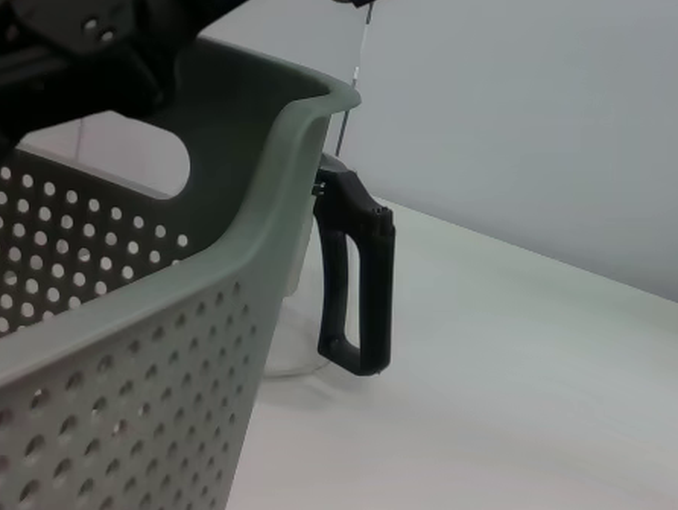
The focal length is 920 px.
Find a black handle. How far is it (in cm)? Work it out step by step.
Location: (347, 213)
Opposite edges: (354, 174), (354, 373)
Size in pixels = 373 - 174 = 199 px
Physical size: about 10.9 cm
Depth = focal length * physical size / size in pixels = 920 * 10.9 / 199 = 50.4 cm
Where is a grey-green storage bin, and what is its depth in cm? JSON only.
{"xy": [111, 408], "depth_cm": 20.7}
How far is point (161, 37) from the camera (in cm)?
29.1
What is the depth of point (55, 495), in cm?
19.6
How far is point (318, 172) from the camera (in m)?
0.493
